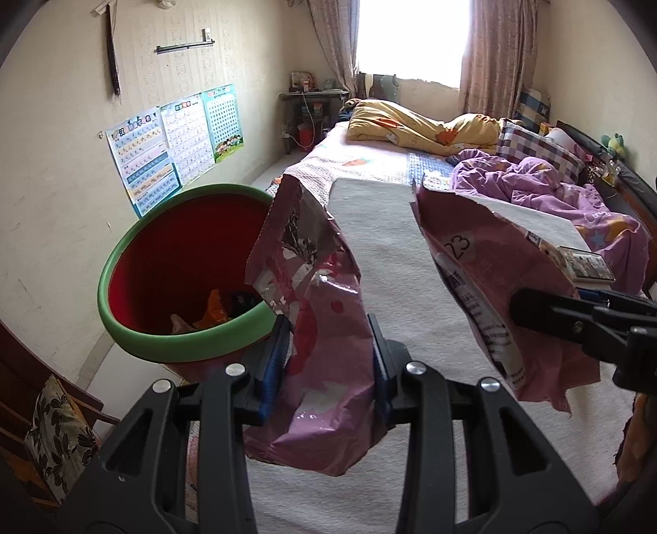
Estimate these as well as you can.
Need depth of the spot at (232, 220) from the camera. Report lengths in m. Use a full sentence.
The spot at (232, 220) is at a depth of 0.322 m.
Tell me the distance from the viewpoint to the spot at (121, 149). Report lengths in m. Use a full sentence.
The spot at (121, 149) sits 0.885 m from the camera.
What's the spatial distance between the spot at (480, 293) and the spot at (354, 130), in m? Use a full sentence.
A string stretched from the spot at (480, 293) to the spot at (354, 130) would measure 1.716 m.
Please verify whether the lens is less than 0.12 m from the spot at (480, 293). True or false?
True
Could you estimate how far the spot at (354, 130) is from the camera, in m? Use a full sentence.
The distance between the lens and the spot at (354, 130) is 1.558 m.
